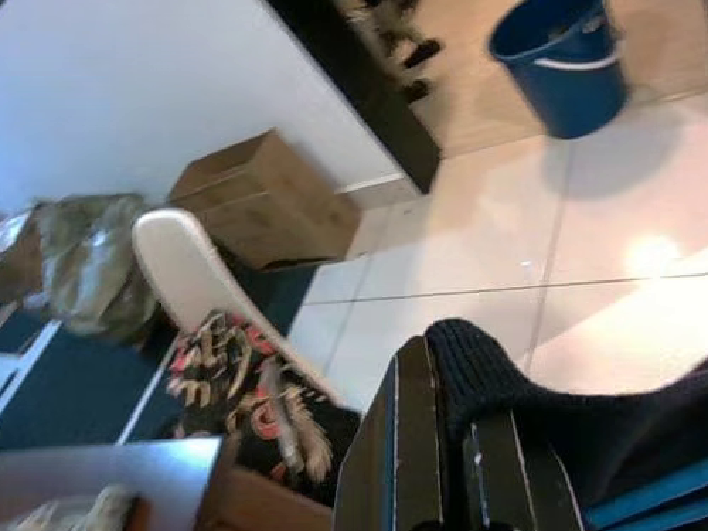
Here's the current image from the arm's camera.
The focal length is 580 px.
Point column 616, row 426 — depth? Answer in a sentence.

Point column 616, row 426 sits about 87 mm away.

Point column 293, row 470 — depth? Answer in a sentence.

Point column 293, row 470 sits about 690 mm away.

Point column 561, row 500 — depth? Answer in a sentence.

Point column 561, row 500 sits about 64 mm away.

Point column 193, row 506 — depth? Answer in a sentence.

Point column 193, row 506 sits about 431 mm away.

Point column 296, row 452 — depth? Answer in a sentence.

Point column 296, row 452 sits about 692 mm away.

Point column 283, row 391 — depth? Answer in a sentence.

Point column 283, row 391 sits about 713 mm away.

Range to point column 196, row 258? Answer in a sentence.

I'd estimate 721 mm.

